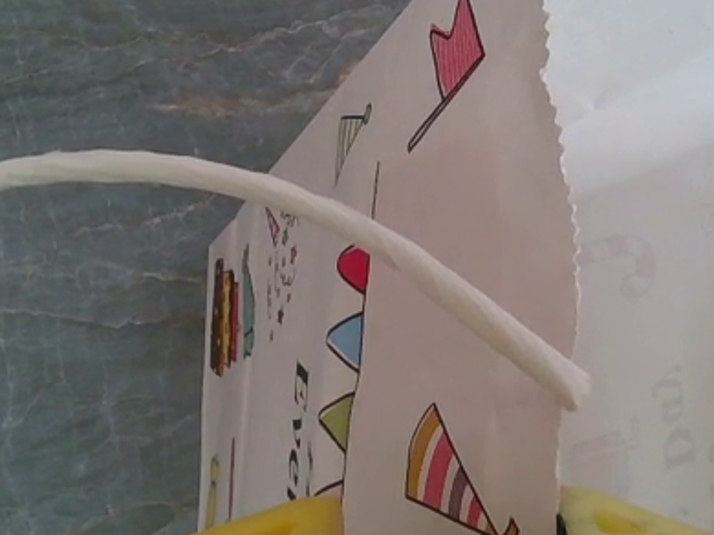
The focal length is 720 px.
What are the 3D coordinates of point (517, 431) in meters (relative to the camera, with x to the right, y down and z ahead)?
(0.019, 0.019, 0.084)

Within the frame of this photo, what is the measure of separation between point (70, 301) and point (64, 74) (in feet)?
0.332

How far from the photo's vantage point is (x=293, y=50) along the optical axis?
37.3 cm

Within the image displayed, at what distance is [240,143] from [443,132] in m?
0.259

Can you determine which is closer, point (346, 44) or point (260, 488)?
point (260, 488)

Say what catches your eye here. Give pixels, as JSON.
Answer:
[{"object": "white paper bag", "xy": [659, 185]}]

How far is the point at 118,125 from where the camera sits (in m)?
0.335

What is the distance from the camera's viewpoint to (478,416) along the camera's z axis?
0.091m

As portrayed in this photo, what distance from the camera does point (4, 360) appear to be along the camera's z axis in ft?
0.998

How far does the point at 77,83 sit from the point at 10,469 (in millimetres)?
166

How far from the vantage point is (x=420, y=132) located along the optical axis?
0.116 meters

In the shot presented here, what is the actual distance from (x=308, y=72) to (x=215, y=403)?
0.589 feet

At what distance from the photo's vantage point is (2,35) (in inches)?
12.75

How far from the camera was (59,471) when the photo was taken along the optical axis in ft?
0.999

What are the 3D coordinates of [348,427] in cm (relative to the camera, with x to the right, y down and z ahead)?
(-0.1, 2.9, 13.1)

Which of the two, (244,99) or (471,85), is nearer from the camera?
(471,85)

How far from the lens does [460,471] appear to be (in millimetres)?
94

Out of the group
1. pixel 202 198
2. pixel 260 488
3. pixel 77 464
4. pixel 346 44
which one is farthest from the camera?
pixel 346 44
